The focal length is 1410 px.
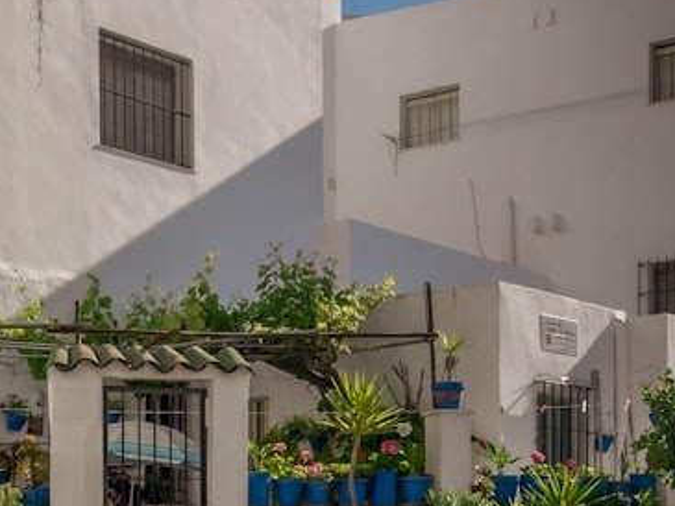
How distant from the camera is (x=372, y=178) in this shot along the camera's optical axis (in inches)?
837

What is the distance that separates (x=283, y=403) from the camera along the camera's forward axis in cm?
1400

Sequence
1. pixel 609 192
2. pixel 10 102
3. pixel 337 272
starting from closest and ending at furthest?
pixel 10 102 → pixel 337 272 → pixel 609 192

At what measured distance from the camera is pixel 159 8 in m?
15.5

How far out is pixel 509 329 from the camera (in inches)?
490

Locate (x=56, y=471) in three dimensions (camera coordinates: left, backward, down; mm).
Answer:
(2114, -10490, 1647)

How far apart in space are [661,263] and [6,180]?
8954 mm

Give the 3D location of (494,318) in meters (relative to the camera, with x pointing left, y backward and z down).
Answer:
(-1.37, -12.34, 0.58)

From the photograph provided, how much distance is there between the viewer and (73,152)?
1421 centimetres

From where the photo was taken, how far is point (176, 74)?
52.2 ft

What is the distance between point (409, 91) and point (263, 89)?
14.4 feet

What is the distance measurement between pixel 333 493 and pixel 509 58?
32.7 ft

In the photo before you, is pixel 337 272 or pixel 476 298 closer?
pixel 476 298

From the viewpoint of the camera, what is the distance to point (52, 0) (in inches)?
558

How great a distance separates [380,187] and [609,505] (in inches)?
393

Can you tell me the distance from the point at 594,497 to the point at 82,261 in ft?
18.6

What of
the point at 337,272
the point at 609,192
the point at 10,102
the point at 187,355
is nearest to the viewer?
the point at 187,355

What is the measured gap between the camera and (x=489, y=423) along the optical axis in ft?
40.5

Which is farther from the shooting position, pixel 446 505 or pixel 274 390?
pixel 274 390

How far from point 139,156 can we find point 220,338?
3.46m

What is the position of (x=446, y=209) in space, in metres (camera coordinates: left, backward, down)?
(-1.58, -20.45, -0.63)

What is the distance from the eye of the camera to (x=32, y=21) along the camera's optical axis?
546 inches

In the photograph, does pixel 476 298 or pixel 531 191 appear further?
pixel 531 191
